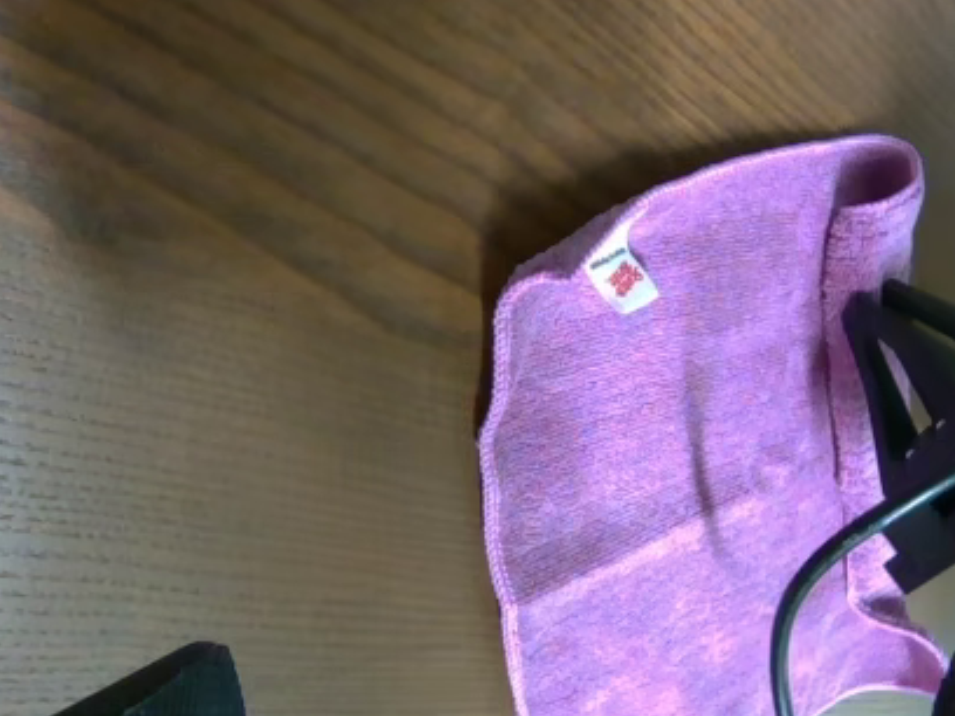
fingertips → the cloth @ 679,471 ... 203 millimetres
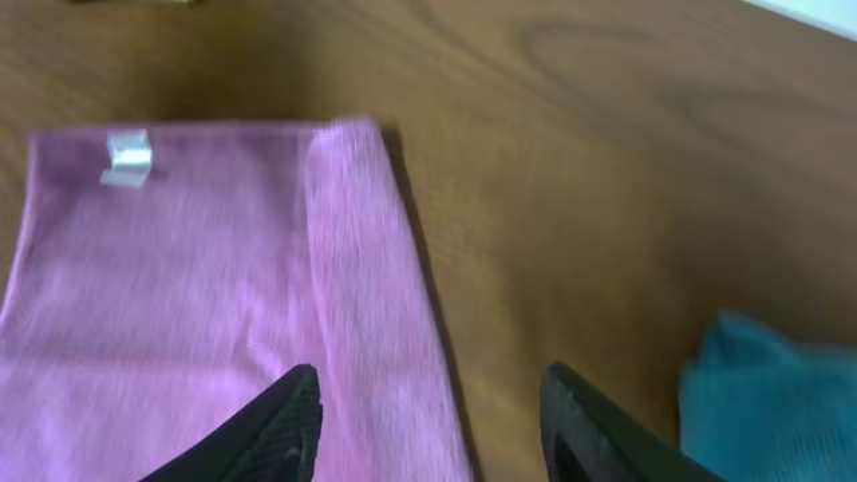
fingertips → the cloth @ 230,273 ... 177 millimetres
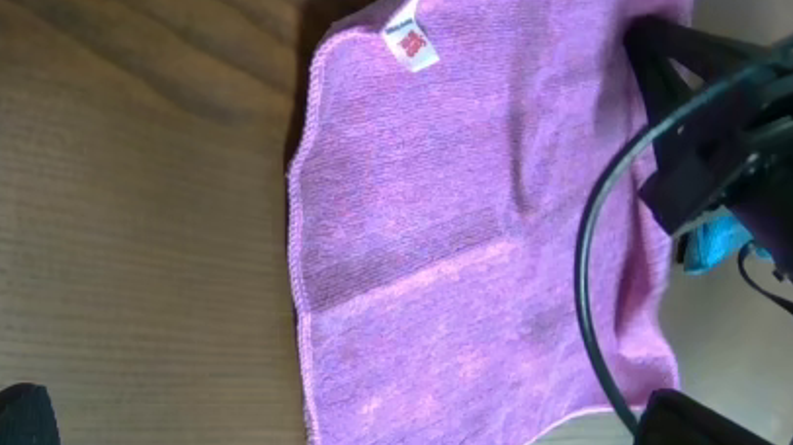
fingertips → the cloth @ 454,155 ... 207 millimetres
